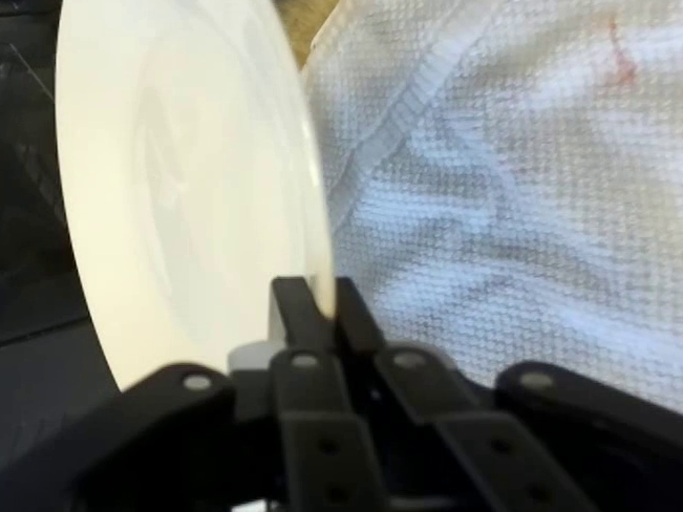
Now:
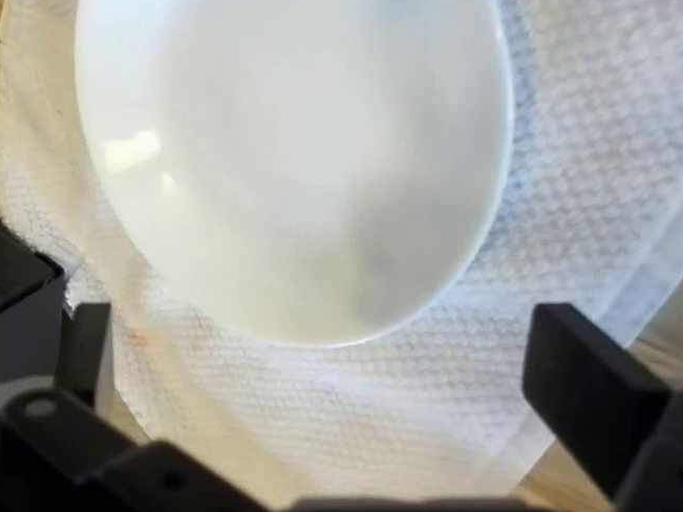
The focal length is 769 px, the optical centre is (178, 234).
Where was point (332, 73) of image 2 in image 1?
[647, 160]
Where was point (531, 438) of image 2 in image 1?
out of view
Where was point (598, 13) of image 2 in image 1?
out of view
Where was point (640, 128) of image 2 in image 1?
out of view
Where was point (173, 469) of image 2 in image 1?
on the gripper
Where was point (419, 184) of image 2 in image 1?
out of view
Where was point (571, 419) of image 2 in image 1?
on the gripper
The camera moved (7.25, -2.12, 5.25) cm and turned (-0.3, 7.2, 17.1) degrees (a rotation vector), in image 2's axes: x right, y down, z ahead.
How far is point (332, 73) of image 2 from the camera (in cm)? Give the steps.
Same point in image 1: (647, 160)
Lens distortion: small
Without the rotation = (647, 160) rotated by (0.3, -7.2, -17.1) degrees = (485, 48)
Parallax in x = 485 - 332 = 153 px
Pixels from centre = 485 - 178 = 307 px
Depth = (focal length * move right - pixels from centre * move ahead) / parallax = (769 * 7.25 - 307 * 5.25) / 153 = (5575.25 - 1611.75) / 153 = 3963.5 / 153 = 25.9 cm
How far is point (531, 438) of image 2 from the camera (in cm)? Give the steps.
Same point in image 1: out of view, so can't triangulate
Estimated depth ~ 25.5 cm
